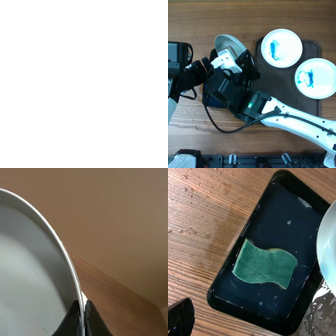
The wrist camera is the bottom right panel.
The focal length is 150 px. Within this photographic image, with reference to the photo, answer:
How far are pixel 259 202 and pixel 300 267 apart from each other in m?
0.159

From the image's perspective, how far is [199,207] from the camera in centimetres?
27.7

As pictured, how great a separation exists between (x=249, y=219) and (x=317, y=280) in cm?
19.5

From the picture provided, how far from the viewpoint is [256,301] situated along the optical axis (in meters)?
0.305

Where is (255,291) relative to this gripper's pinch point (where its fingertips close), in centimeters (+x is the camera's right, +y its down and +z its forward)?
(-0.3, 4.5, 20.9)

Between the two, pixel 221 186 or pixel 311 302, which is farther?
pixel 311 302

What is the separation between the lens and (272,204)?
299 millimetres

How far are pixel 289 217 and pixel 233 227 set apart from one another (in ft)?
0.383

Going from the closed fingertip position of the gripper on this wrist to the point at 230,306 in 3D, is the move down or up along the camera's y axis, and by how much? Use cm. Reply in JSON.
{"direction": "down", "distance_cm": 6.9}

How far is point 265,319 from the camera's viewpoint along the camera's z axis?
12.25 inches

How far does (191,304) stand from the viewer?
10.0 centimetres

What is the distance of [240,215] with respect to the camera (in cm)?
29.1

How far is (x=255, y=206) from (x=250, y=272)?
0.418 ft

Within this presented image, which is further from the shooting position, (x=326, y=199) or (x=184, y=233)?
(x=326, y=199)

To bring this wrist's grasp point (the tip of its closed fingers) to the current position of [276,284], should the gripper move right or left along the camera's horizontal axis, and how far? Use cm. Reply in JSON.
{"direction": "right", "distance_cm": 4.0}

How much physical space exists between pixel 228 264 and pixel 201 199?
0.405 feet

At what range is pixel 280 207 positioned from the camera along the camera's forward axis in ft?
0.991

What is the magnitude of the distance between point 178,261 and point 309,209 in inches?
10.81

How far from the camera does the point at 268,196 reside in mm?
296

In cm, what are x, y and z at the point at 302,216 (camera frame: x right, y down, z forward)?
(10.7, -7.6, 31.2)

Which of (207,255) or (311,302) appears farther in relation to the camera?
(311,302)

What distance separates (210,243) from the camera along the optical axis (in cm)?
28.4

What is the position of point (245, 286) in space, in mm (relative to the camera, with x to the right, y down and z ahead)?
(-11, 67, 299)

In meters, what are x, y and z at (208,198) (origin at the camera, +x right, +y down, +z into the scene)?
(-0.076, -0.095, 0.279)

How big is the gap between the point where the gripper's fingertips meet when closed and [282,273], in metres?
0.194
